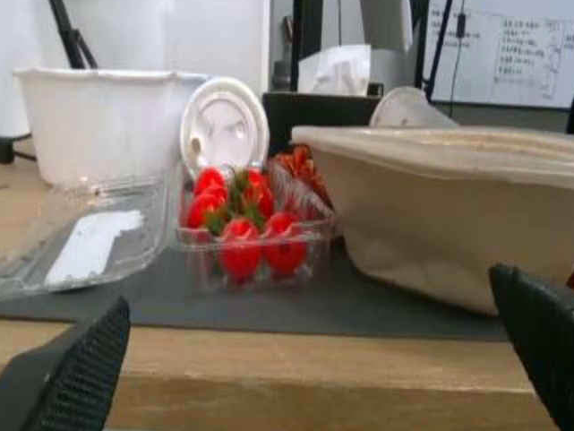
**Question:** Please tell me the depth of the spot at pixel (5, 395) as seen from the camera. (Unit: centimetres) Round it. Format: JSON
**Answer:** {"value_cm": 8}

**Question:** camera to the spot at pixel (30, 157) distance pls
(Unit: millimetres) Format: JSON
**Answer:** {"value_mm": 585}

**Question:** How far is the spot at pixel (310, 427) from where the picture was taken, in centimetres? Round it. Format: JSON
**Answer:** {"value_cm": 18}

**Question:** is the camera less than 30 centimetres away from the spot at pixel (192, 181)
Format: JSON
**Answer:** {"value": false}

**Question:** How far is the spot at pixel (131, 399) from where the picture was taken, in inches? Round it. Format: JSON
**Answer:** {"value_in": 7}

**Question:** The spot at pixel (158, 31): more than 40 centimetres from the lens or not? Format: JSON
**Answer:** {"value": true}

